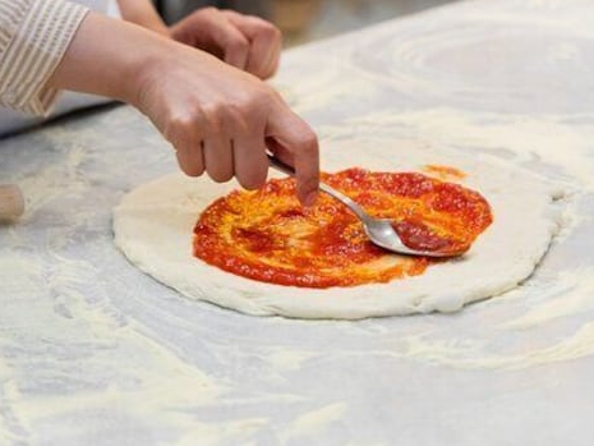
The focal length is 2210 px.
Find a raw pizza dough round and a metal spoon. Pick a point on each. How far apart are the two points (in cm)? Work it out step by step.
Raw pizza dough round: at (428, 292), depth ≈ 139.9 cm
Metal spoon: at (369, 223), depth ≈ 147.2 cm
Gap in the image plane ≈ 5.3 cm
Depth gap = 147.2 − 139.9 = 7.3 cm
Straight-line distance = √(gap in the image plane² + depth gap²) = √(5.3² + 7.3²) = 9.0 cm
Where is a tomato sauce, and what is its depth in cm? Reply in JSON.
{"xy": [336, 231], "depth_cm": 149.1}
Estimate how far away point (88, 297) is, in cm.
141.0
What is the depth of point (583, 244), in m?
1.492
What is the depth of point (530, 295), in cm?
141.9
